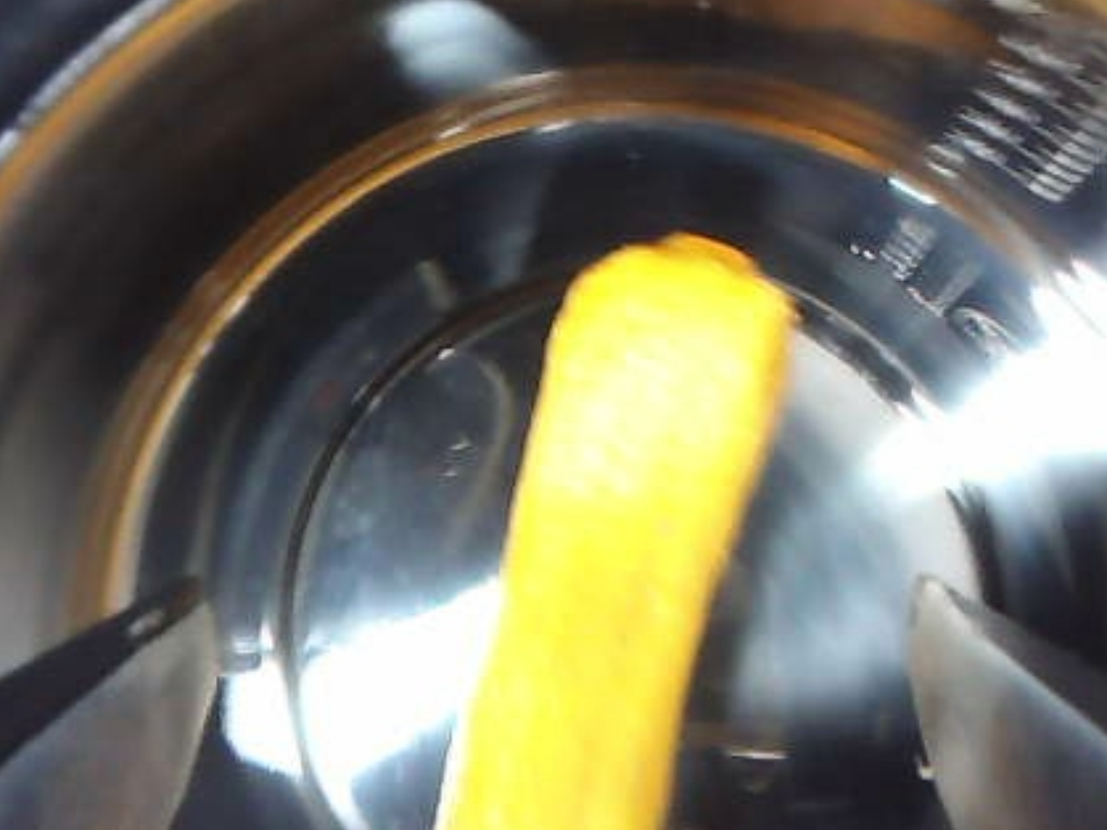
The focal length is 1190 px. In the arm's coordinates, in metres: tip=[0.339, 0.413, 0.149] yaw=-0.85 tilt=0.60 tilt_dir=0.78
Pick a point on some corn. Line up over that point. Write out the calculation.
Corn: at (624, 569)
Where the gripper would land: (572, 621)
Gap right in the image ≈ 0.009 m
Gap up in the image ≈ 0.008 m
Image right, in the arm's axes = (cos(yaw), sin(yaw)) = (cos(-0.85), sin(-0.85)) = (0.660, -0.751)
Image up, in the arm's axes = (-sin(yaw), cos(yaw)) = (0.751, 0.660)
Move = gap right * image right + gap up * image up = 0.009 * (0.660, -0.751) + 0.008 * (0.751, 0.660) = (0.012, -0.001) m
New position = tip + move = (0.339, 0.413) + (0.012, -0.001) = (0.351, 0.412) m
Length of the move = sqrt(0.012^2 + (-0.001)^2) = 0.012 m
Already lined up (within 0.02 m)? 0.012 < 0.02, so yes
